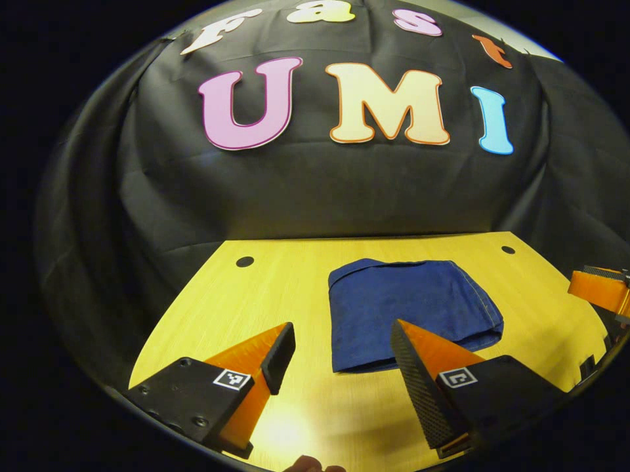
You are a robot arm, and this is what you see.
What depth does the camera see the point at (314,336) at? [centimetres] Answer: 33.0 cm
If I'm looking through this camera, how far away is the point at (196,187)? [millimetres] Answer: 578 mm
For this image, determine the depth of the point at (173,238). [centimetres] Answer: 65.9 cm
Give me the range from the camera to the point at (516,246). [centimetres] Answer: 46.8 cm
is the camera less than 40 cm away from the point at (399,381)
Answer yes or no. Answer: Yes
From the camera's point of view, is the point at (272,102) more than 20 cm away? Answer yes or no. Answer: Yes
